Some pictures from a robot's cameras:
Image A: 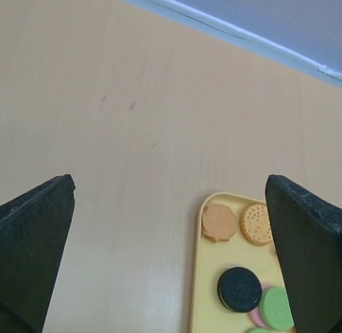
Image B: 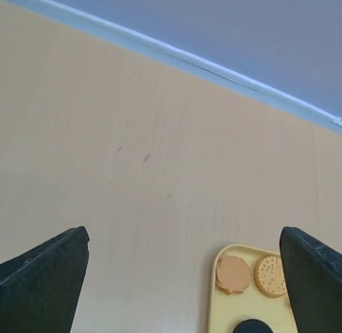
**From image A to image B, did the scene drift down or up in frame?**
down

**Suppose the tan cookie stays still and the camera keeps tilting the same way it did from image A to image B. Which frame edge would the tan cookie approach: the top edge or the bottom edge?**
the bottom edge

